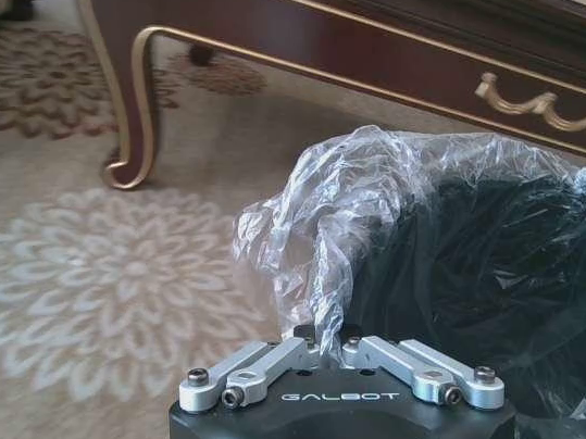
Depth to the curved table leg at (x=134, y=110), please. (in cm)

The curved table leg at (x=134, y=110) sits about 72.5 cm away.

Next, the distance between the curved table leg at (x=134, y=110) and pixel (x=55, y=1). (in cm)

About 100.9 cm.

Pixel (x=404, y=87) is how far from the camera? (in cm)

Somewhere near 68.4 cm.

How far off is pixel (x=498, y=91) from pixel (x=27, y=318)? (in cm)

Around 76.9 cm, point to point.

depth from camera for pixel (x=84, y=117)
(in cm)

Maybe 96.4 cm.

